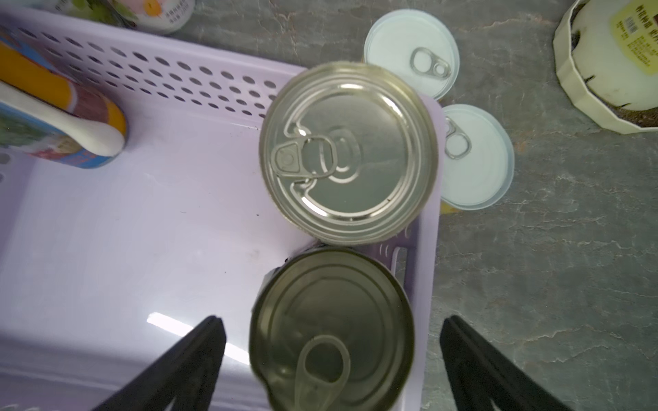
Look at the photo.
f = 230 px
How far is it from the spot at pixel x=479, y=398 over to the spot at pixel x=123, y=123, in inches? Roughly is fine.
11in
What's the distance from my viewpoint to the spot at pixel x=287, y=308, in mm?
102mm
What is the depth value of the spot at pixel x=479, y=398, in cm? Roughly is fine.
8cm
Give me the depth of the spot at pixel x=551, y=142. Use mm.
245mm
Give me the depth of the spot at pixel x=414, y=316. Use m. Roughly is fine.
0.13m
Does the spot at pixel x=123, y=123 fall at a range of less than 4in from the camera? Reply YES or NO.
NO
